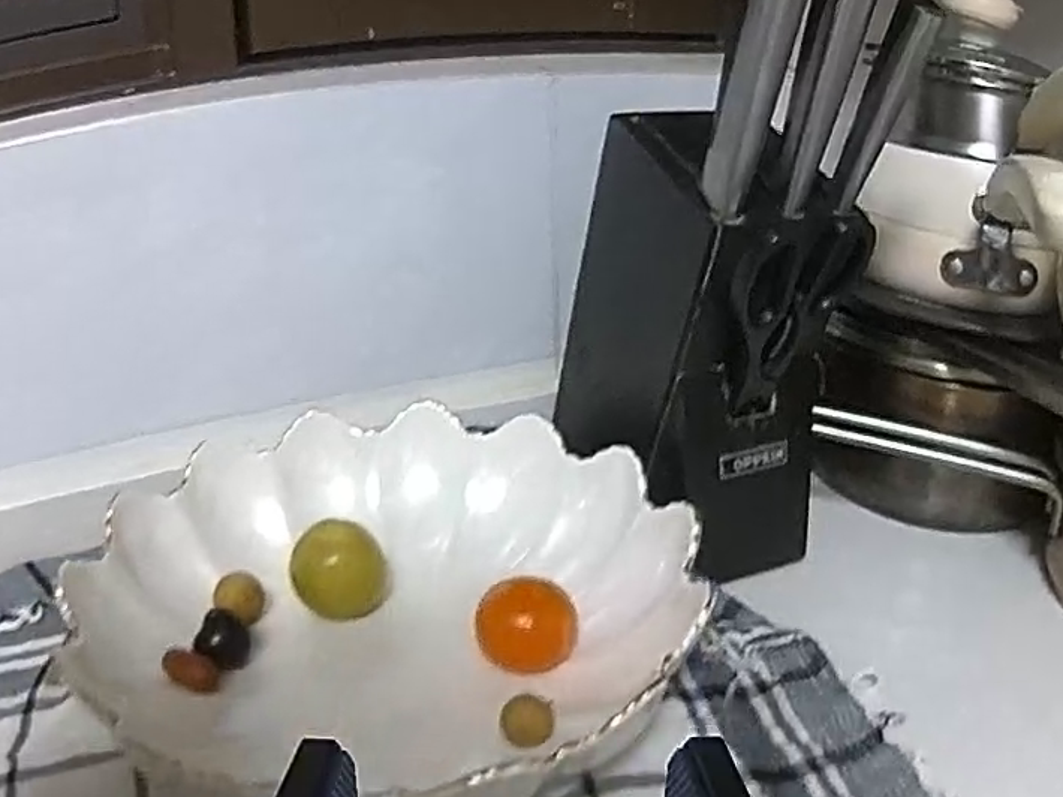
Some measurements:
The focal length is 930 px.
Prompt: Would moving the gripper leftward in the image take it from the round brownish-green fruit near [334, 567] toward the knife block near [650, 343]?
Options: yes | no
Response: no

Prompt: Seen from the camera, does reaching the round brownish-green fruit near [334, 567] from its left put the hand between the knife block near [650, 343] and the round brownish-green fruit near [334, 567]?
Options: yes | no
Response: no

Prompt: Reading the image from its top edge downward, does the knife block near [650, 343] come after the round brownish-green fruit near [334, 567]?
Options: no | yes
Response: no

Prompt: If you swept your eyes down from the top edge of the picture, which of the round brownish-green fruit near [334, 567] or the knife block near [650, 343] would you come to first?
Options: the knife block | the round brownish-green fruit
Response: the knife block

